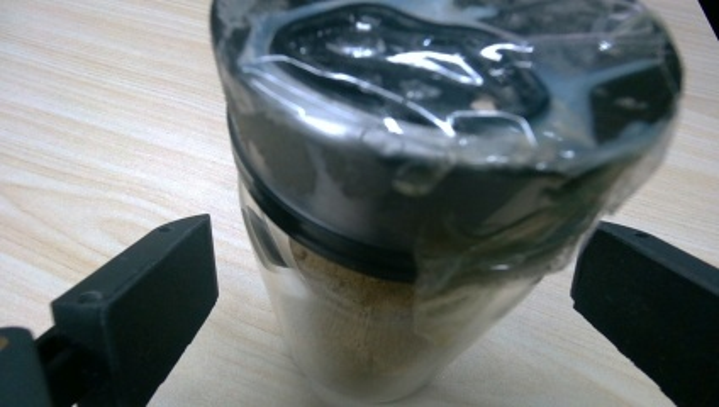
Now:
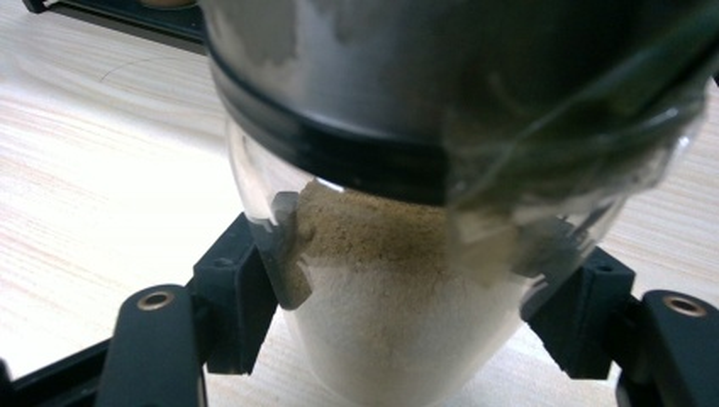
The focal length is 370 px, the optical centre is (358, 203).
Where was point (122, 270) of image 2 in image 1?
[176, 118]
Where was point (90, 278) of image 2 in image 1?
[150, 124]
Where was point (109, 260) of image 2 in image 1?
[163, 112]
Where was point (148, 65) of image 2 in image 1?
out of view
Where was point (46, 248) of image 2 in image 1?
[107, 105]
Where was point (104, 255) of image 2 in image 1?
[157, 108]
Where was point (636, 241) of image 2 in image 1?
hidden
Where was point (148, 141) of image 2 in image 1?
[175, 29]
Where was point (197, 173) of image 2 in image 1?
hidden
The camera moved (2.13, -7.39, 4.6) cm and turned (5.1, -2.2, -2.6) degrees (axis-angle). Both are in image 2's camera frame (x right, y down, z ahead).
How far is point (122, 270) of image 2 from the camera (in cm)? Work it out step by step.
Match in image 1: (176, 118)
Lens distortion: small
Without the rotation = (176, 118) rotated by (-5.1, 2.2, 2.6) degrees = (199, 146)
Disparity in y = 146 - 270 = -124 px
Pixels from centre = 146 - 203 = -57 px
Depth = (focal length * move down - pixels from centre * move ahead) / disparity = (370 * (-7.39) - (-57) * 4.6) / (-124) = (-2734.3 - (-262.2)) / (-124) = -2472.1 / (-124) = 19.9 cm
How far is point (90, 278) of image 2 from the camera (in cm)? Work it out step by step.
Match in image 1: (150, 124)
Lens distortion: small
Without the rotation = (150, 124) rotated by (-5.1, 2.2, 2.6) degrees = (174, 150)
Disparity in y = 150 - 278 = -128 px
Pixels from centre = 150 - 203 = -53 px
Depth = (focal length * move down - pixels from centre * move ahead) / disparity = (370 * (-7.39) - (-53) * 4.6) / (-128) = (-2734.3 - (-243.8)) / (-128) = -2490.5 / (-128) = 19.5 cm
